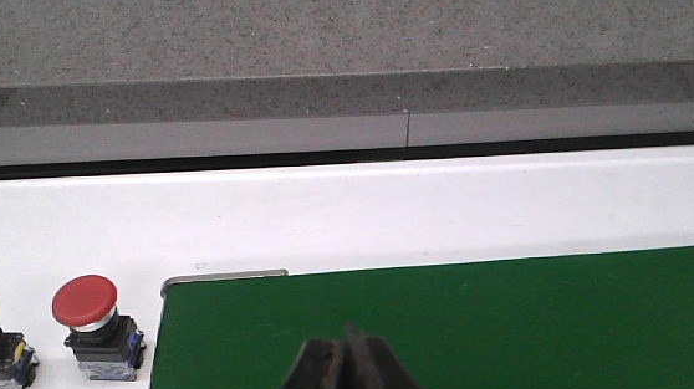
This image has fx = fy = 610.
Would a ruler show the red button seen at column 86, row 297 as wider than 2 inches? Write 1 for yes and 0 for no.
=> 0
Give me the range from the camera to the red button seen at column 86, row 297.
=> roughly 37.2 centimeters
